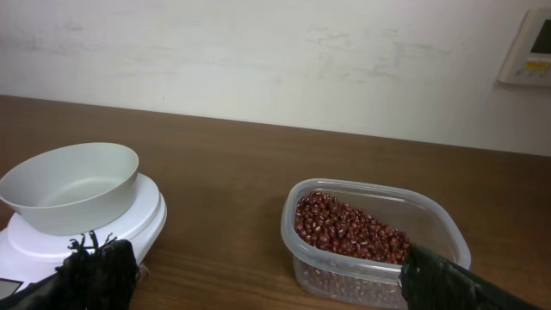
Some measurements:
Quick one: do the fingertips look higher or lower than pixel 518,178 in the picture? Lower
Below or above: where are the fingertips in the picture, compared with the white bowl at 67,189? Below
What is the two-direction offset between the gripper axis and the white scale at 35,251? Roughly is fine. 218 millimetres to the left and 114 millimetres down
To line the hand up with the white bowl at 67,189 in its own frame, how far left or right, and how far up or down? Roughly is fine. 241 millimetres to the left and 100 millimetres down
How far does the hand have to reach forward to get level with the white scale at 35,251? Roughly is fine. About 120 millimetres
